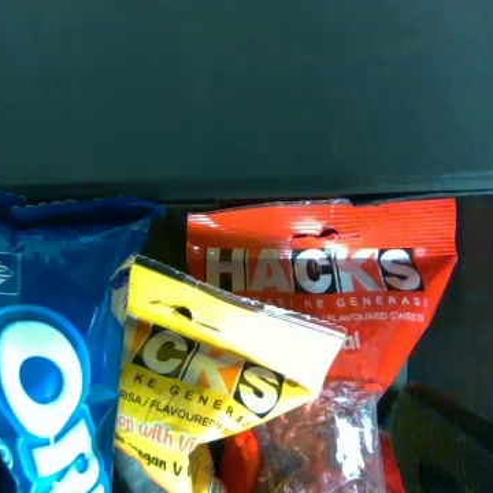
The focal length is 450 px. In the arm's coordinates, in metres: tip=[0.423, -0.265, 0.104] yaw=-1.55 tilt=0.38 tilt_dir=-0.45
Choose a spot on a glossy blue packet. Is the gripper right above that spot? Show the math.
Glossy blue packet: pixel (30, 273)
Spot straight below the gripper: (147, 319)
Offset right in the picture: about -0.032 m
Offset up in the picture: about 0.027 m
Picture right, in the arm's axes = (cos(yaw), sin(yaw)) = (cos(-1.55), sin(-1.55)) = (0.021, -1.000)
Picture up, in the arm's axes = (-sin(yaw), cos(yaw)) = (1.000, 0.021)
Move = offset right * picture right + offset up * picture up = -0.032 * (0.021, -1.000) + 0.027 * (1.000, 0.021) = (0.026, 0.033) m
New position = tip + move = (0.423, -0.265) + (0.026, 0.033) = (0.449, -0.232) m
Length of the move = sqrt(0.026^2 + 0.033^2) = 0.042 m
Lined up (within 0.02 m)? 0.042 >= 0.02, so no
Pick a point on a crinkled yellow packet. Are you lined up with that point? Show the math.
Crinkled yellow packet: pixel (228, 356)
Spot straight below the gripper: (147, 319)
Offset right in the picture: about 0.027 m
Offset up in the picture: about -0.011 m
Picture right, in the arm's axes = (cos(yaw), sin(yaw)) = (cos(-1.55), sin(-1.55)) = (0.021, -1.000)
Picture up, in the arm's axes = (-sin(yaw), cos(yaw)) = (1.000, 0.021)
Move = offset right * picture right + offset up * picture up = 0.027 * (0.021, -1.000) + (-0.011) * (1.000, 0.021) = (-0.010, -0.027) m
New position = tip + move = (0.423, -0.265) + (-0.010, -0.027) = (0.413, -0.292) m
Length of the move = sqrt((-0.010)^2 + (-0.027)^2) = 0.029 m
Lined up (within 0.02 m)? 0.029 >= 0.02, so no
